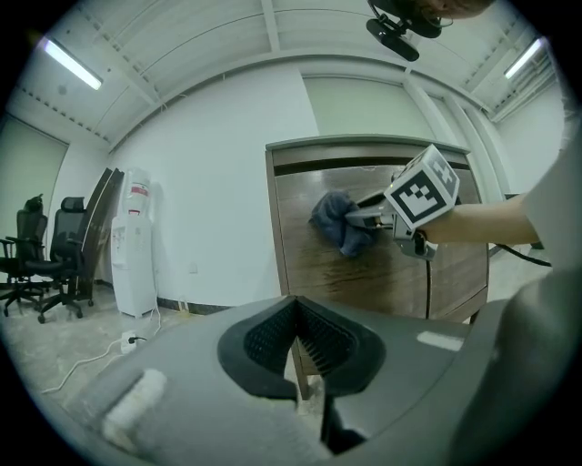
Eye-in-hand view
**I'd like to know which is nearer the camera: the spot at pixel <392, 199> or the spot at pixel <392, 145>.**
The closer one is the spot at pixel <392, 199>.

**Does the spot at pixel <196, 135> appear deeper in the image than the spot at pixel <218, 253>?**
yes

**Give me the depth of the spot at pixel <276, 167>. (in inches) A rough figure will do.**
Looks like 13 in.

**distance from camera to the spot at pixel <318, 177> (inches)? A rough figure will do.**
Depth: 12 in.

